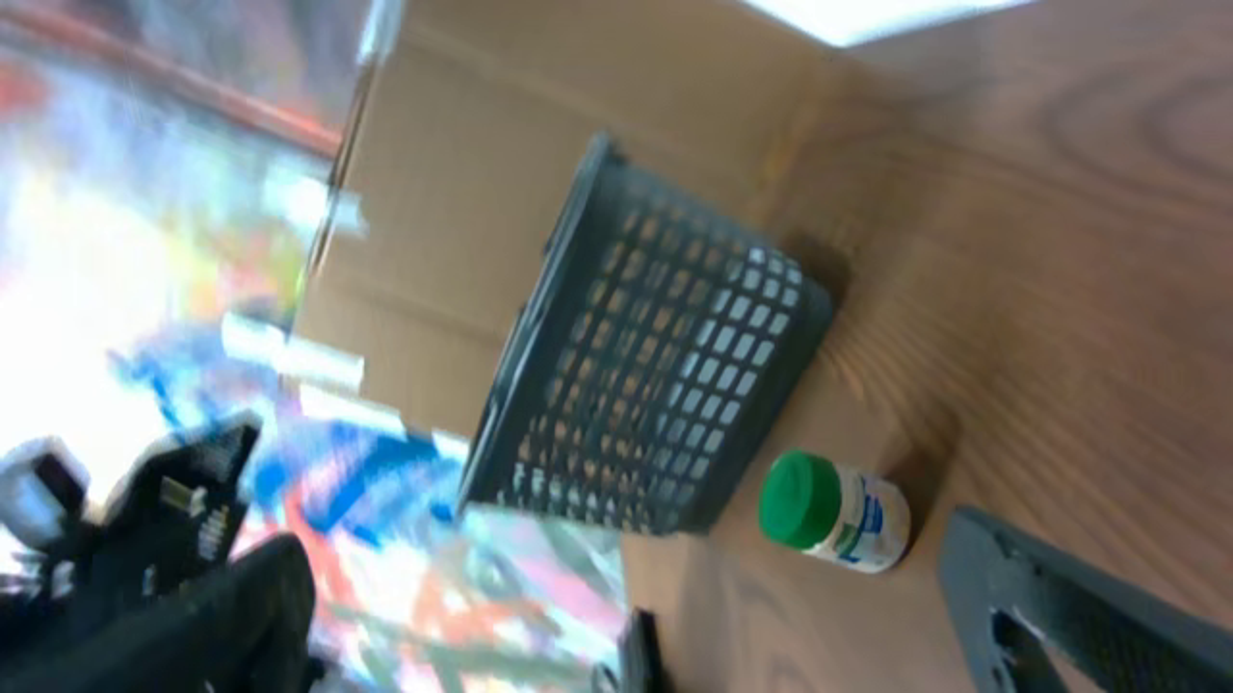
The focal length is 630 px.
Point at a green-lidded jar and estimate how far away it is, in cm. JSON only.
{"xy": [833, 511], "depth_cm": 40.5}
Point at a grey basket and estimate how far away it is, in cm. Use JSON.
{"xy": [675, 318], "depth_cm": 58.5}
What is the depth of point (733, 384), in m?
0.626
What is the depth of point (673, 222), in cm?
56.2
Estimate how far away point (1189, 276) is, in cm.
30.8
